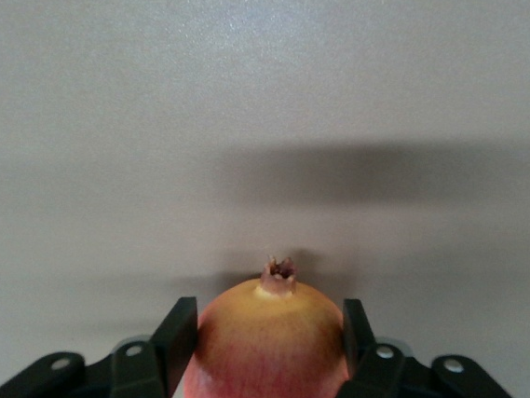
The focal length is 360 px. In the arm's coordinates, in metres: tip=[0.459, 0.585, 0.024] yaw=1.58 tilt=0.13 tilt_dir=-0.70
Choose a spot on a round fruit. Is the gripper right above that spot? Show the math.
Round fruit: pixel (268, 345)
Where the gripper would land: (272, 315)
Error right in the picture ≈ 0.002 m
Error up in the picture ≈ 0.003 m
Picture right, in the arm's axes = (cos(yaw), sin(yaw)) = (cos(1.58), sin(1.58)) = (-0.009, 1.000)
Picture up, in the arm's axes = (-sin(yaw), cos(yaw)) = (-1.000, -0.009)
Move = error right * picture right + error up * picture up = 0.002 * (-0.009, 1.000) + 0.003 * (-1.000, -0.009) = (-0.003, 0.002) m
Target = tip + move = (0.459, 0.585) + (-0.003, 0.002) = (0.456, 0.587) m
Distance to move = sqrt((-0.003)^2 + 0.002^2) = 0.004 m
Lined up (within 0.02 m)? 0.004 < 0.02, so yes
